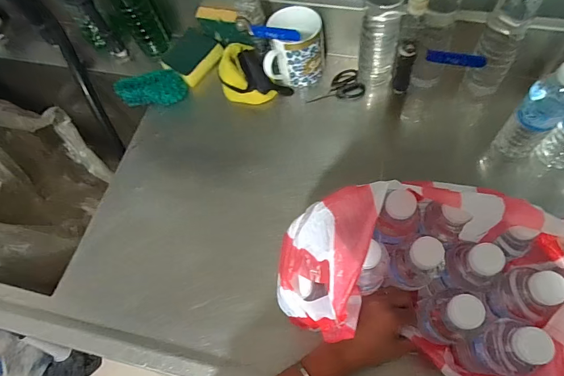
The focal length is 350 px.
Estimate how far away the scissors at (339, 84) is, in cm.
63.6
